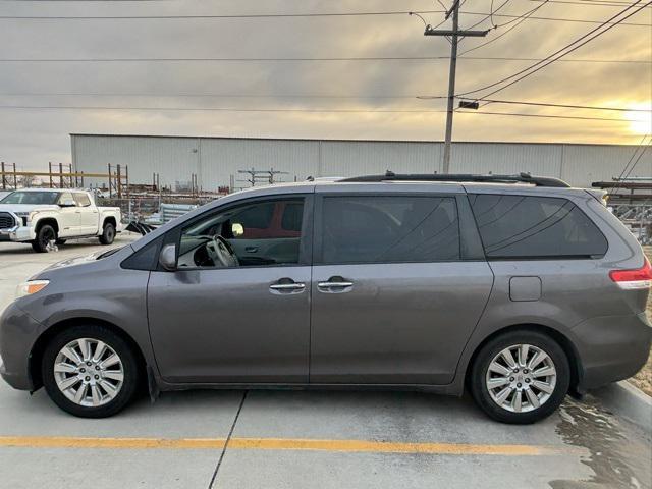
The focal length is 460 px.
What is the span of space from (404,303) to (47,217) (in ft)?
43.4

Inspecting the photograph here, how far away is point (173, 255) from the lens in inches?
131

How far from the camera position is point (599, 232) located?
138 inches

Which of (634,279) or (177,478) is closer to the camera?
(177,478)

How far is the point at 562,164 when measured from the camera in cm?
5369

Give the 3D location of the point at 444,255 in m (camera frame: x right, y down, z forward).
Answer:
(0.88, 0.08, 3.43)

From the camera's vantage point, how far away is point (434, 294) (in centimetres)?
333

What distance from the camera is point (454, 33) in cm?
2141

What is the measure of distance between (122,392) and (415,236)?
98.1 inches

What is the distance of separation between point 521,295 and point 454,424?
109 cm

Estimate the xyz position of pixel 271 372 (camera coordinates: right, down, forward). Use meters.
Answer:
(-0.41, 0.95, 3.43)

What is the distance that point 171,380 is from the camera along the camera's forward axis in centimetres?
344

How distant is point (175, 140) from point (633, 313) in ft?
172

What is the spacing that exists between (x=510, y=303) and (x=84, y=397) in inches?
128

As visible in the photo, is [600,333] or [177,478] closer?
[177,478]

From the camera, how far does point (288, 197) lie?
3586 mm

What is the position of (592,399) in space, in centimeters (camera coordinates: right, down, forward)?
(227, 133, 394)

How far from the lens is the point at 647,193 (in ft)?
180

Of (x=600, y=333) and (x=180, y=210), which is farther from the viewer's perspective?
(x=180, y=210)

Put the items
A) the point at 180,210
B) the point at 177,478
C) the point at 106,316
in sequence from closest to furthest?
the point at 177,478 < the point at 106,316 < the point at 180,210

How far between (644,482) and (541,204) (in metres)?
1.95

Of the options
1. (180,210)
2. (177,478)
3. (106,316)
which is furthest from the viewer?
(180,210)

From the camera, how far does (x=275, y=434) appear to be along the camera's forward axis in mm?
3287
